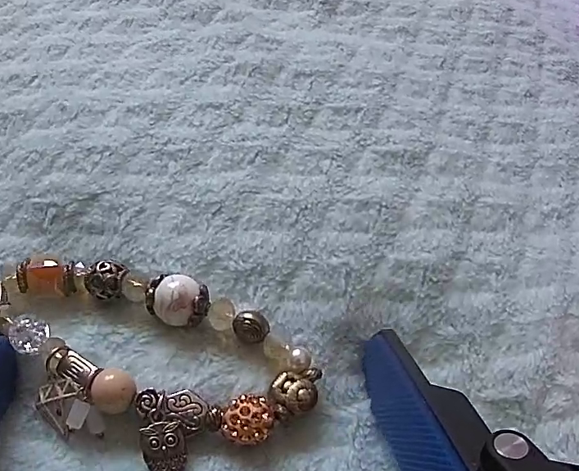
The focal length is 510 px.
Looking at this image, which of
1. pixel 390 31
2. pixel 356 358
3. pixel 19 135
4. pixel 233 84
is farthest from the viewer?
pixel 390 31

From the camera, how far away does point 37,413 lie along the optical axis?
0.310ft

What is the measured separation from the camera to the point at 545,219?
14.7cm

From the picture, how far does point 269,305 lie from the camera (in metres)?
0.118

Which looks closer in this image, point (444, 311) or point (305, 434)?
point (305, 434)

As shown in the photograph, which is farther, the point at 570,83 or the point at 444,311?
the point at 570,83

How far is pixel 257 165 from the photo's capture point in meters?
0.142

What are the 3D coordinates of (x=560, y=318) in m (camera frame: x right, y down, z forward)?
(0.078, 0.023, 0.127)

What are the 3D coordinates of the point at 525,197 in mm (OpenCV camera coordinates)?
(77, -11, 151)

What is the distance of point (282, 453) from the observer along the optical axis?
0.099 metres

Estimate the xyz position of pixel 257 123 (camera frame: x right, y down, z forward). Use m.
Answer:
(-0.009, -0.034, 0.152)

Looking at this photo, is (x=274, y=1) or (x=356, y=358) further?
(x=274, y=1)

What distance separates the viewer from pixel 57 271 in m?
0.111

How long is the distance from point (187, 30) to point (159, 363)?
0.129 meters

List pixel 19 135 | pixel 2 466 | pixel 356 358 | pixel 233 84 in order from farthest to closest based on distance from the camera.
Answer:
pixel 233 84
pixel 19 135
pixel 356 358
pixel 2 466

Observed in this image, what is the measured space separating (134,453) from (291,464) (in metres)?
0.033

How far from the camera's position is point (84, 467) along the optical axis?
0.296 feet

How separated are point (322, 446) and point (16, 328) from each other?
74 mm

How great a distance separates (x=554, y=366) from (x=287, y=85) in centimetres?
12.0

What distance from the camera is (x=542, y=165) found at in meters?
0.161

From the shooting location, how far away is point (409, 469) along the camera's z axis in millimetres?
89

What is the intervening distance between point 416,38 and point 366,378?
0.145m
